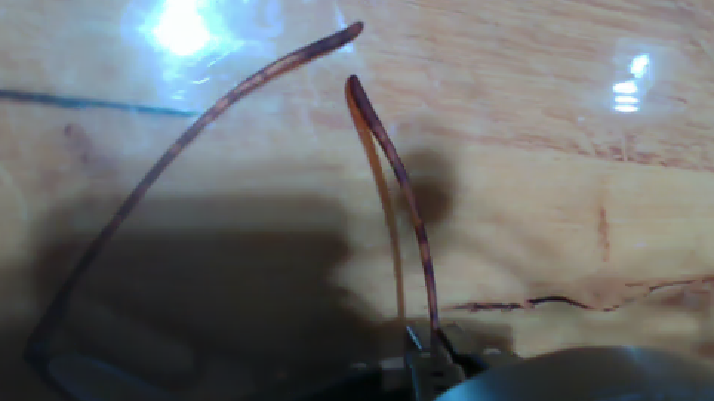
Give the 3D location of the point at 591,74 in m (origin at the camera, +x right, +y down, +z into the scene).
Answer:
(0.084, -0.045, 0.246)

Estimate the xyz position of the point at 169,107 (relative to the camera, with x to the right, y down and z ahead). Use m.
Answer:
(-0.058, -0.029, 0.205)

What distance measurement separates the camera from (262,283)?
0.719 feet

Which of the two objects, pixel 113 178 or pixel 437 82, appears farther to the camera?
pixel 437 82

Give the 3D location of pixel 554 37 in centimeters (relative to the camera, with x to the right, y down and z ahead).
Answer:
(7.0, -5.8, 24.0)

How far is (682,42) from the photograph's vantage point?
255 mm

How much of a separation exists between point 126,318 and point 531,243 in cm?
14.2

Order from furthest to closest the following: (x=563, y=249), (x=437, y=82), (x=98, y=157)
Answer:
(x=563, y=249), (x=437, y=82), (x=98, y=157)

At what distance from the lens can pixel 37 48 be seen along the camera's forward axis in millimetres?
192

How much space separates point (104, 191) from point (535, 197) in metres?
0.147

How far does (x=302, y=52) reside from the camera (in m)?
0.215

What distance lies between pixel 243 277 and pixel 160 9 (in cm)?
8.8

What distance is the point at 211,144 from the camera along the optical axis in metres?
0.210

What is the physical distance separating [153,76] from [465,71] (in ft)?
0.342

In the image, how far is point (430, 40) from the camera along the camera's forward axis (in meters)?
0.227

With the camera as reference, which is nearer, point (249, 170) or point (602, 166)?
point (249, 170)

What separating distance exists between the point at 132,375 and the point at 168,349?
1.3 centimetres

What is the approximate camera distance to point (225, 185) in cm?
21.2

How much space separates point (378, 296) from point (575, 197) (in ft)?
0.268

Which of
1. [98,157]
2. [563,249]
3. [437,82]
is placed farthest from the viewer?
[563,249]

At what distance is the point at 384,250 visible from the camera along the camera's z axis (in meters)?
0.230

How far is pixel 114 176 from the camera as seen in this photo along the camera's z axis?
202 millimetres

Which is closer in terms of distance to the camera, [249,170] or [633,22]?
[249,170]
